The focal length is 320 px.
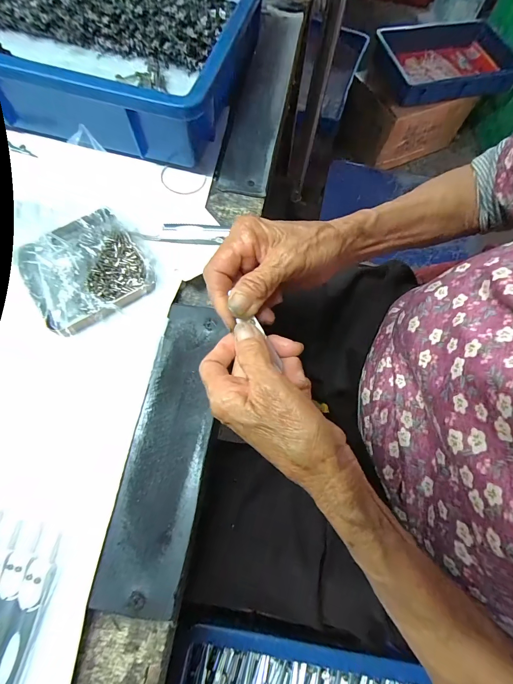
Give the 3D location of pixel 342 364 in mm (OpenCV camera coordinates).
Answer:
(100, 26, 366)

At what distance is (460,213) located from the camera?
0.933ft

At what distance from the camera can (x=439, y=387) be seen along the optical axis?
0.708 ft

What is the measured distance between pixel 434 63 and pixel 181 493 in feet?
5.539

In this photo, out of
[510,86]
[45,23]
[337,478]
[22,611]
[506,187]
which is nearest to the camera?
[337,478]

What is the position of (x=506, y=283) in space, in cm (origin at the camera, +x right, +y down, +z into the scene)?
(17.1, -4.0, 21.6)

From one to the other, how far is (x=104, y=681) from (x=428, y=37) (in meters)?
1.891

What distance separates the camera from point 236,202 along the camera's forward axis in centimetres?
33.0

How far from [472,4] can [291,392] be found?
257.9 centimetres

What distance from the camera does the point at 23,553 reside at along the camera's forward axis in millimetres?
204

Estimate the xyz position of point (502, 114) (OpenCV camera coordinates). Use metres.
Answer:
(0.993, -0.915, 1.278)

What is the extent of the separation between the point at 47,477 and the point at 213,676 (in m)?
0.249

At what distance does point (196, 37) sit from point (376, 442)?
1.552 feet

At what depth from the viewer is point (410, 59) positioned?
119.4 cm

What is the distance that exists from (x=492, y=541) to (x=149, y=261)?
12.22 inches

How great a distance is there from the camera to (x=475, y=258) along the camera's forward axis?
26.9 centimetres

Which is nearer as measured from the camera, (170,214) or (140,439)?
(140,439)

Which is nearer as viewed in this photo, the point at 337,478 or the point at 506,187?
the point at 337,478

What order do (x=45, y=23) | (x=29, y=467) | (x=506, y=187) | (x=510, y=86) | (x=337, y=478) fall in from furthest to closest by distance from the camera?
(x=510, y=86) → (x=45, y=23) → (x=506, y=187) → (x=29, y=467) → (x=337, y=478)

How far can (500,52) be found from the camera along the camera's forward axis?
3.990 ft

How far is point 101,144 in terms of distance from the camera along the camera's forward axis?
13.40 inches

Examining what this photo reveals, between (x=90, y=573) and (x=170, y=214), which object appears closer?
(x=90, y=573)

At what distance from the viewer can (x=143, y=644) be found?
0.648 feet
